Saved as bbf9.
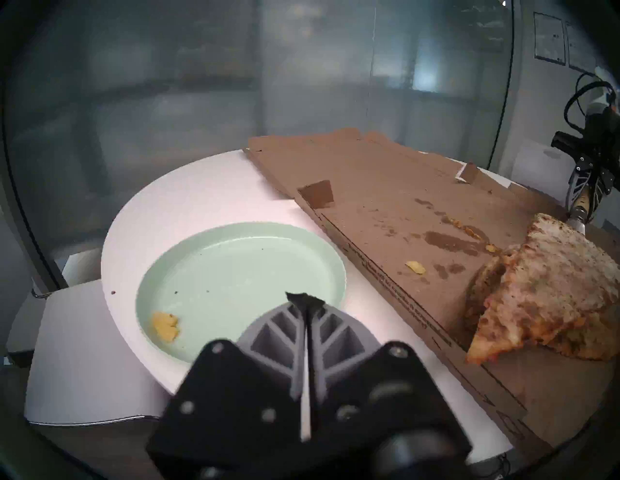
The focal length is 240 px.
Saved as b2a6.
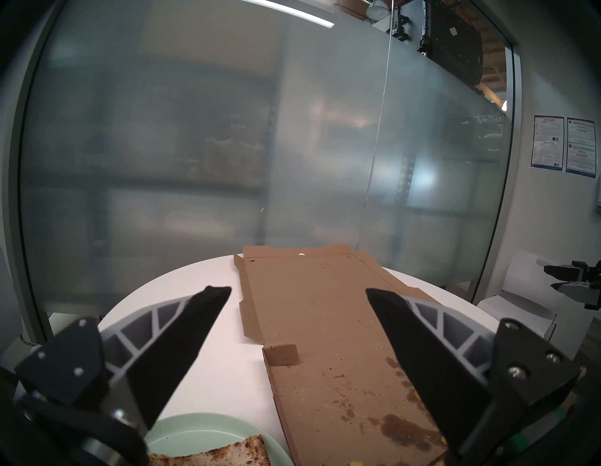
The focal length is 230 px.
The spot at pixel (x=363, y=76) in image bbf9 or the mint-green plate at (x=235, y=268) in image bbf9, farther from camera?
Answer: spot at pixel (x=363, y=76) in image bbf9
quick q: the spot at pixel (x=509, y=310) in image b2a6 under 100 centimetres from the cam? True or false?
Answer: false
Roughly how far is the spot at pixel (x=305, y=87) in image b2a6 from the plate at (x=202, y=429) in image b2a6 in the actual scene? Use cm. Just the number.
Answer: 97.7
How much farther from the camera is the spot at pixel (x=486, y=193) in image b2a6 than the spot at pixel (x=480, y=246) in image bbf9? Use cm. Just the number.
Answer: 114.3
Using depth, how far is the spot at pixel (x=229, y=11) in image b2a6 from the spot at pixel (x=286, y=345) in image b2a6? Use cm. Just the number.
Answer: 99.5
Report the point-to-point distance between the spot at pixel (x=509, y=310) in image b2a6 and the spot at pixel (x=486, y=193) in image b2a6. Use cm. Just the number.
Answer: 80.7
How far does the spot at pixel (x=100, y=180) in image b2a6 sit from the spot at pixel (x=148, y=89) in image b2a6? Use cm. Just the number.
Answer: 33.0
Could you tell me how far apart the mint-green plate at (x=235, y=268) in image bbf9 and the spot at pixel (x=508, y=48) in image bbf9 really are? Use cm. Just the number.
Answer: 223.9
